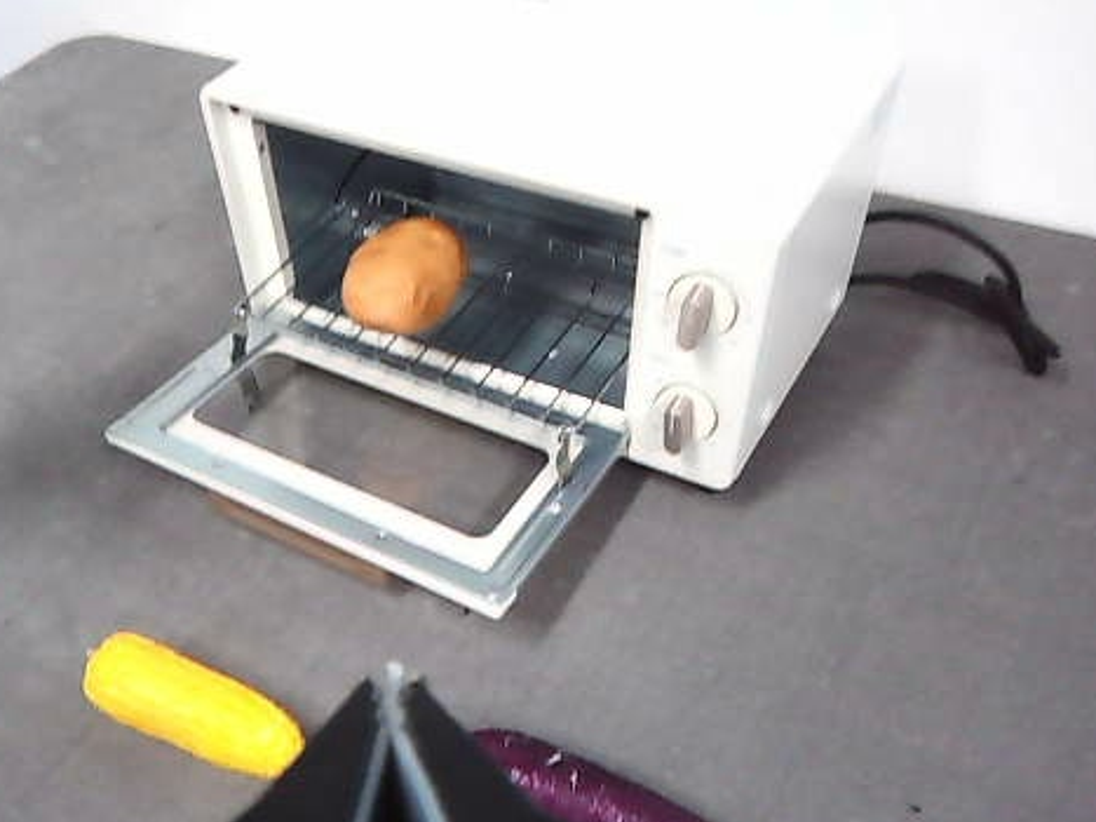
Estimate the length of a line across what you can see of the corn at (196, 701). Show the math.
Actual size ≈ 4.2 cm
Edge pixels: (175, 745), (212, 669)
Size in the image = sqrt((212 - 175)^2 + (745 - 669)^2) = 85 px
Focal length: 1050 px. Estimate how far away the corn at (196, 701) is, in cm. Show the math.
Distance = focal length * actual size / size in the image = 1050 * 4.2 / 85 = 51.9 cm
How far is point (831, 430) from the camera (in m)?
0.689
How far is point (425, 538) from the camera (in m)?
0.590
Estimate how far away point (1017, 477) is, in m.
0.650
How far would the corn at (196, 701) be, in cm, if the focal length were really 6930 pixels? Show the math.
Distance = focal length * actual size / size in the image = 6930 * 4.2 / 85 = 342.4 cm
